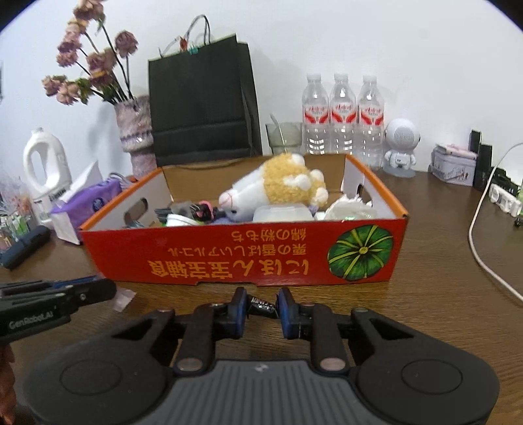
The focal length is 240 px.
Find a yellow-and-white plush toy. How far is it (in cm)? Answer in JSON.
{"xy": [282, 180], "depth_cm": 25.5}
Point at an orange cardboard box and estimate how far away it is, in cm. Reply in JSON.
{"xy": [311, 253], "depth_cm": 19.5}
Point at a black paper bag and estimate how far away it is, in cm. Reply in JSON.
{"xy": [204, 107], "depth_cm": 47.8}
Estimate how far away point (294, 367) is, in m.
0.055
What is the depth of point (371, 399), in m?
0.041
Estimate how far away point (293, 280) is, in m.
0.216
